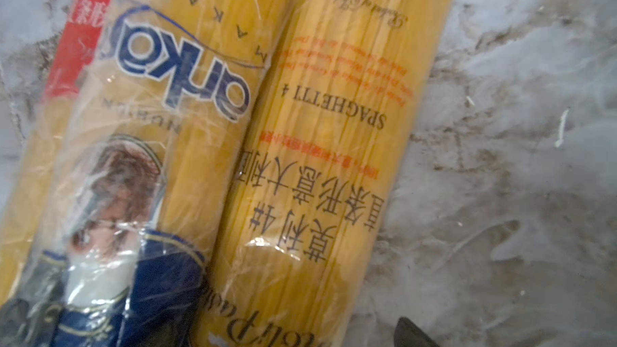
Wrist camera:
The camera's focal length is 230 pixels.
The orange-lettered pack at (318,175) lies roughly 0.061 meters from the fingertips.
